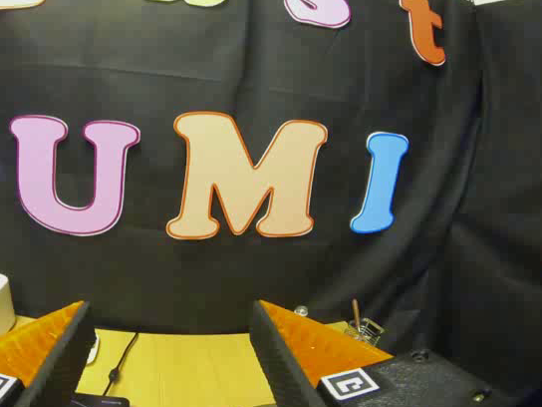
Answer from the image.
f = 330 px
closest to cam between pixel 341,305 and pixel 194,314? pixel 194,314
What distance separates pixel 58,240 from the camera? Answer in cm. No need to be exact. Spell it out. sixty centimetres
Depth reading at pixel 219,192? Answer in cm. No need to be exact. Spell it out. sixty-seven centimetres
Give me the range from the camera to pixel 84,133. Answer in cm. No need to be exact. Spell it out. fifty-six centimetres
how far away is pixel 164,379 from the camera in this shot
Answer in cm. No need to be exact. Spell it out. fifty-six centimetres
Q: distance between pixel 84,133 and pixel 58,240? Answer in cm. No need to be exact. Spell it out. twenty-nine centimetres
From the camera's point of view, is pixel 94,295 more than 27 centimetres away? yes
